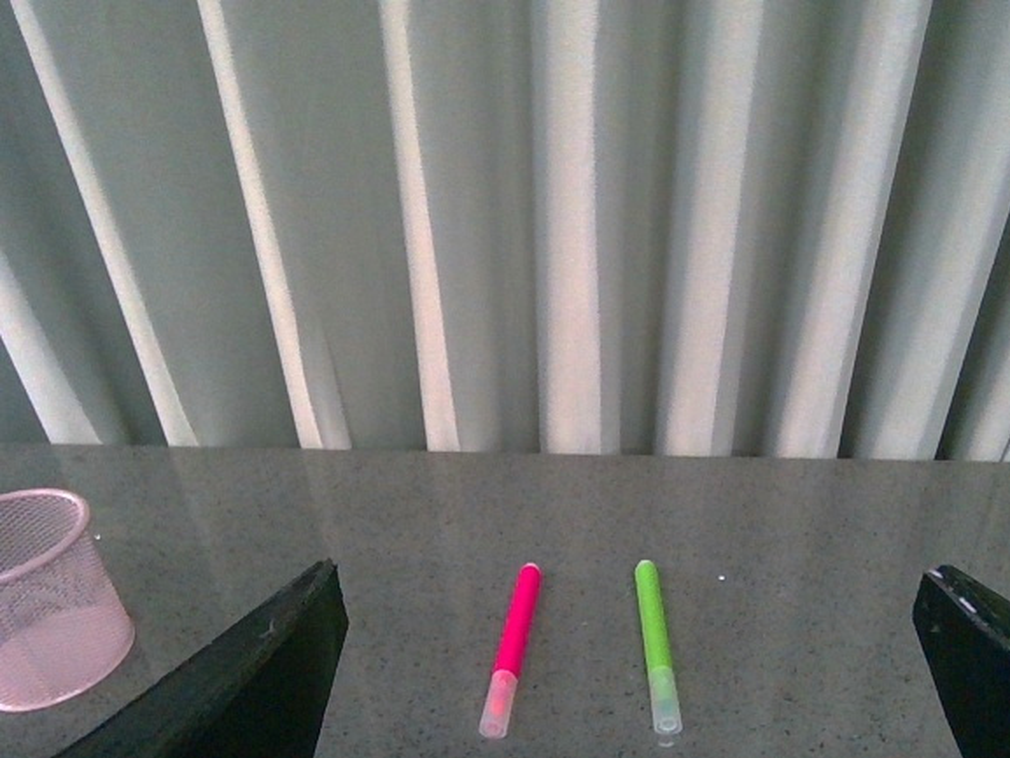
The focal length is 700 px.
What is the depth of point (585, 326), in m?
0.598
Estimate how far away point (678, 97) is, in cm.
53.5
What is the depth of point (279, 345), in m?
0.613
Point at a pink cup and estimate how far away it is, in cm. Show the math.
Location: (49, 597)
Edge pixels: (67, 492), (67, 699)
Span in the image = 699 - 492 = 207 px
Physical span ≈ 12.2 cm
Depth = focal length · physical span / span in the image = 700 · 12.2 / 207 = 41.3 cm
